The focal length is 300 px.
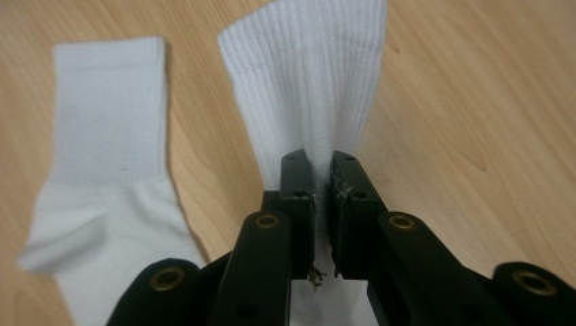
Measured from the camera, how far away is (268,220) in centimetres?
7.4

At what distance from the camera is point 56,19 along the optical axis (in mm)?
205

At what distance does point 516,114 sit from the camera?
0.668 feet

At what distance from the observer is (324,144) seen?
0.341 ft

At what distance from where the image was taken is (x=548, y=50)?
213mm

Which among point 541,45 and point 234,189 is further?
point 541,45

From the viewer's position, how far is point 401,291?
0.058 m

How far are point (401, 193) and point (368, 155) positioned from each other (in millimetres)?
32

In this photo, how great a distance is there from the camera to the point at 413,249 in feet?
0.203

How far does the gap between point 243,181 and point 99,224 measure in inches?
3.52

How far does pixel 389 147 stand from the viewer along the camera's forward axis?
0.196 metres

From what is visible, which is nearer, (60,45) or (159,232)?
(159,232)

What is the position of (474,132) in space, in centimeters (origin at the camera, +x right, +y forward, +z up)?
(12.8, 20.0, 2.1)

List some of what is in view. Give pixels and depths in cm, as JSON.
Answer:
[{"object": "flat sock", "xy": [102, 136], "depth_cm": 18.8}]

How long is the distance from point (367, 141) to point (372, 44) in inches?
3.02

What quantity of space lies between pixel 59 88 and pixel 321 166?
0.193 metres

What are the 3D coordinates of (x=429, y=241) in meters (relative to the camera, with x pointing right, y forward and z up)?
(0.031, 0.064, -0.017)
